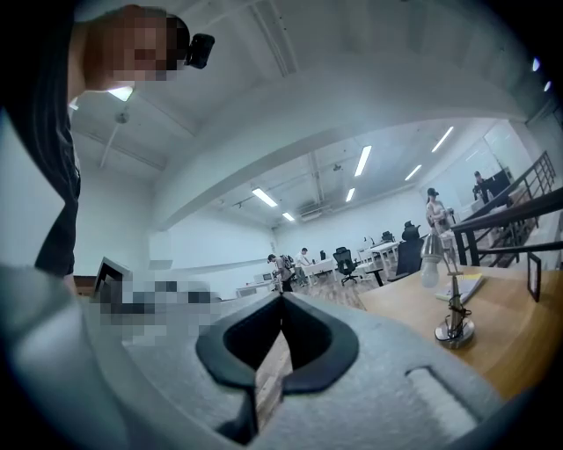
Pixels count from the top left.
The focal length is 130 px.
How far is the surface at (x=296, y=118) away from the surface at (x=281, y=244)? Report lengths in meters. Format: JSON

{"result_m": 4.68}

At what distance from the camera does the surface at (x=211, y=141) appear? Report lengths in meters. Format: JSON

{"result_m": 1.37}

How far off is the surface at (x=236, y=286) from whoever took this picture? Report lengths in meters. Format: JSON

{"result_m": 3.06}

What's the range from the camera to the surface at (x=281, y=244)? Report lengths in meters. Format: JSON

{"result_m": 5.37}

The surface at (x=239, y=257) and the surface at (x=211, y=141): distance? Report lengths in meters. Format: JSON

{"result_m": 2.91}

